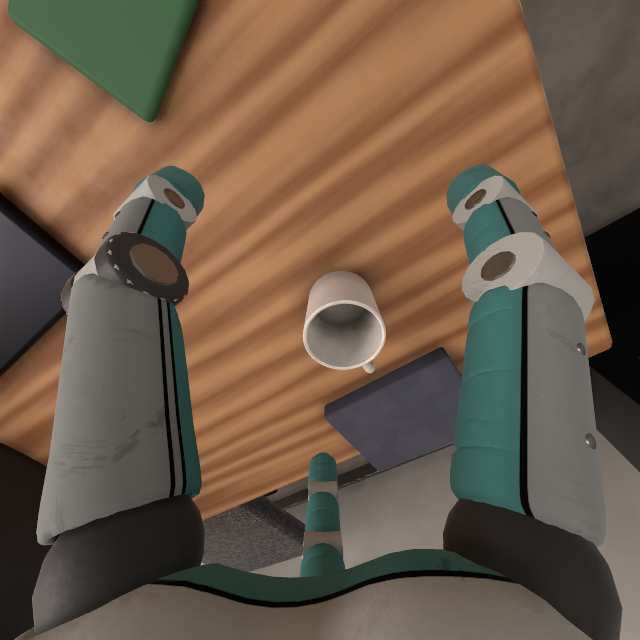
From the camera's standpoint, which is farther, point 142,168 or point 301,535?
point 301,535

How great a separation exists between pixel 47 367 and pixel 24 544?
367mm

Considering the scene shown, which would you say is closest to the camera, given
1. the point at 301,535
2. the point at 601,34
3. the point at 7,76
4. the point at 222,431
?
the point at 7,76

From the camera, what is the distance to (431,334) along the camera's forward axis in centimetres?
41.4

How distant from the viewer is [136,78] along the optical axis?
262 mm

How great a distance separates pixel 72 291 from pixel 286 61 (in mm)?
320

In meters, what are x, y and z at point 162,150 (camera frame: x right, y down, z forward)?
(-0.170, -0.183, 0.304)

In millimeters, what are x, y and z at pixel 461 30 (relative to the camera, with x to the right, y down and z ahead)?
(127, -261, 253)

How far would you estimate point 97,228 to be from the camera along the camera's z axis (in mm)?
346

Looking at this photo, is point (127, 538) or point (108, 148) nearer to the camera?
point (127, 538)

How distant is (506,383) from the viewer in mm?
45

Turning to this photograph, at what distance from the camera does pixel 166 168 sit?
0.307 feet

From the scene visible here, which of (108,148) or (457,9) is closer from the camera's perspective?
(457,9)

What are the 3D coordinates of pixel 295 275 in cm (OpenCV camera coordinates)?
(-3.2, -5.9, 37.2)

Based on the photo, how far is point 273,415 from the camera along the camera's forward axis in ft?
1.66

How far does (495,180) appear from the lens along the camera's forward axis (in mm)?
79

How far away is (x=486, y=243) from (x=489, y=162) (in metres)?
0.32

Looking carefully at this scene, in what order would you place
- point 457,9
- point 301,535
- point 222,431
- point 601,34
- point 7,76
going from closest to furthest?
1. point 457,9
2. point 7,76
3. point 222,431
4. point 601,34
5. point 301,535

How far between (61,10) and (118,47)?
4.7 cm

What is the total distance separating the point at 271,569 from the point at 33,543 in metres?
1.68

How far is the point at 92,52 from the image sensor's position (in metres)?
0.25

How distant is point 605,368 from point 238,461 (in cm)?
90.7

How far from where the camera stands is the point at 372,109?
0.28 m
